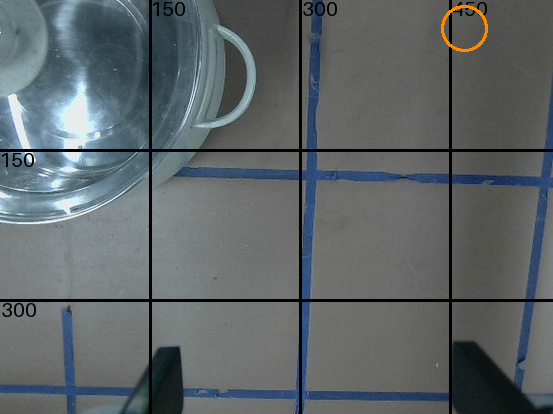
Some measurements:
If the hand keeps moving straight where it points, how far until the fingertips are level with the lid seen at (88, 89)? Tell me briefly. Roughly 20.9 centimetres ahead of the tips.
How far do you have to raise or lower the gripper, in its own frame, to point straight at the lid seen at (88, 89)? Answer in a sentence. Offset is 11.9 centimetres up.
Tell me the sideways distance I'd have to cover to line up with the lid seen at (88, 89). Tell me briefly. From here, 16.7 centimetres to the left.
